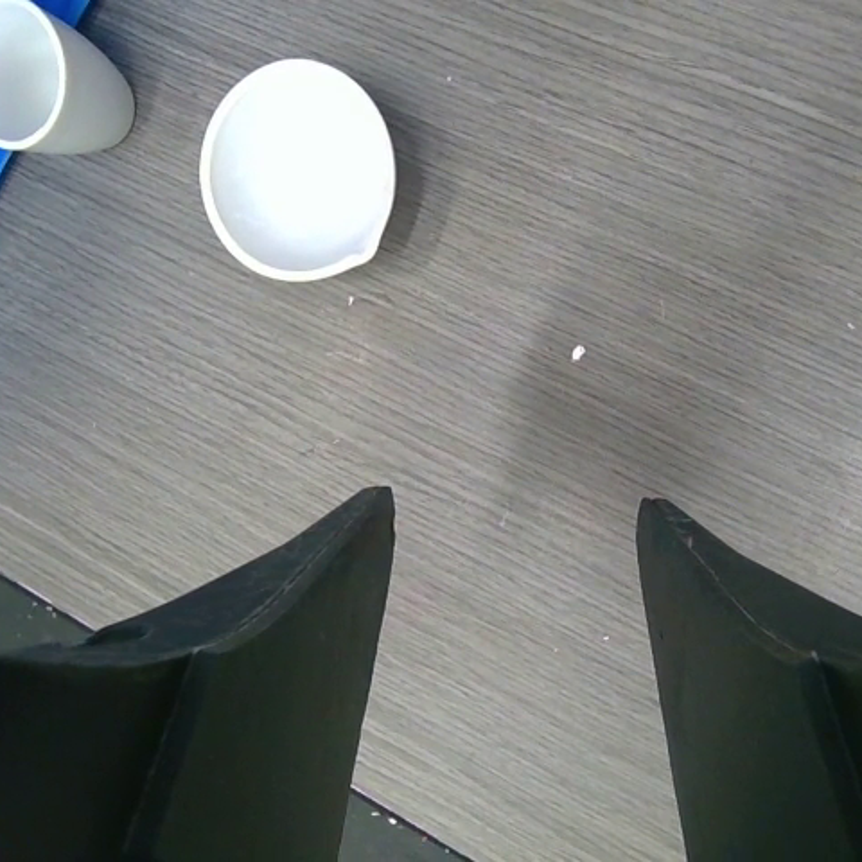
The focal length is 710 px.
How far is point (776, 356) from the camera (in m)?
0.213
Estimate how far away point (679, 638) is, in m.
0.109
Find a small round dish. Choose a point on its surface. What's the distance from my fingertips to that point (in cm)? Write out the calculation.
Where the fingertips would meet: pixel (512, 515), depth ~ 14.9 cm
Small round dish: pixel (297, 160), depth ~ 22.5 cm
Ahead = object depth - fingertip depth = 22.5 - 14.9 = 7.6 cm
Right of the fingertips ~ -7.1 cm
Down from the fingertips ~ -10.5 cm
Distance = sqrt(ahead**2 + right**2 + down**2) = sqrt(7.6**2 + (-7.1)**2 + (-10.5)**2) = 14.8 cm
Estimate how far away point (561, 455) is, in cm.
23.2
